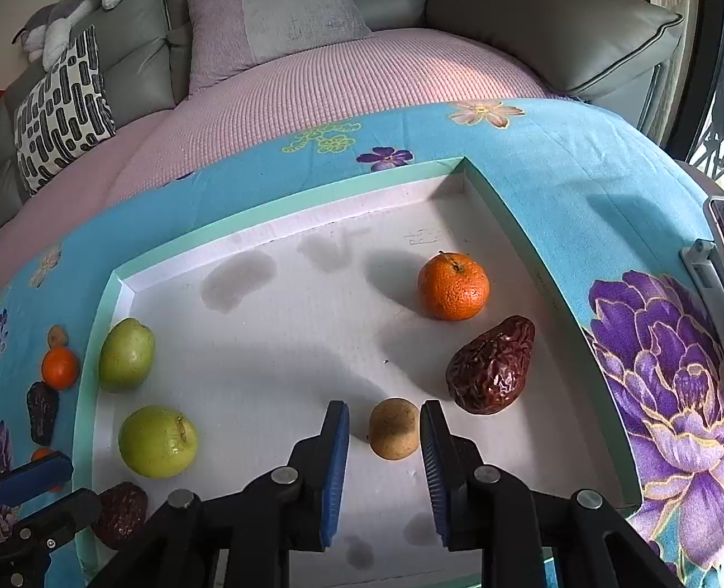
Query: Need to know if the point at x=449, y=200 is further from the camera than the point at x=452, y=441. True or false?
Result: True.
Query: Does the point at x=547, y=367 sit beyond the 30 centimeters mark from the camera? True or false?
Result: False.
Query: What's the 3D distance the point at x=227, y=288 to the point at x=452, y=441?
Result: 19.0 centimeters.
